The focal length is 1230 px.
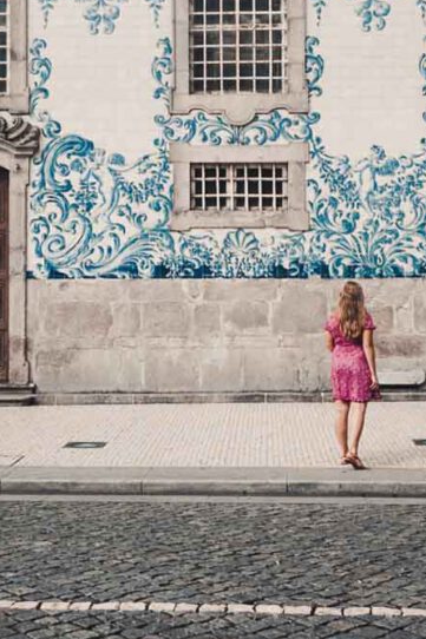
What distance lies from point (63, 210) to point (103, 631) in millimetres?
8853

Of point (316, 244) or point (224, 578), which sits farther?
point (316, 244)

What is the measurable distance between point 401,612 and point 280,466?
3951 millimetres

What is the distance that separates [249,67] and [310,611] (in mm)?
9250

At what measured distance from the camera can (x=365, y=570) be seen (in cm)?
717

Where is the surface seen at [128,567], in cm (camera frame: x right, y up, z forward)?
(-49, -141, 723)

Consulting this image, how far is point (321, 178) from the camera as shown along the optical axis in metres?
14.3

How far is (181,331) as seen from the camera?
14399mm

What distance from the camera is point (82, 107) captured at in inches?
563

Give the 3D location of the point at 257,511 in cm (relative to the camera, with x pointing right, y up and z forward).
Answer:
(32, -135, 898)

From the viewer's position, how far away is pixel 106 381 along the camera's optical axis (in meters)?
14.5

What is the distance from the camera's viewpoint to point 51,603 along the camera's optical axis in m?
6.46

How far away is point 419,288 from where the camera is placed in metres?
14.4

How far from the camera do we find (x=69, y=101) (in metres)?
14.3

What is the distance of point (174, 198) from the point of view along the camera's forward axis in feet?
47.1

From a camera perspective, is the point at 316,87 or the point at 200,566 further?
the point at 316,87

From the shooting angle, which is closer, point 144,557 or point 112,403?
point 144,557

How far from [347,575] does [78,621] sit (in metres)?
1.65

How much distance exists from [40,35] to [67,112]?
3.19 feet

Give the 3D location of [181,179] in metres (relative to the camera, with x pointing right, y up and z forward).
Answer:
(-0.37, 1.64, 14.34)

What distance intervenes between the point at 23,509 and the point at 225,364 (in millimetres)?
5691
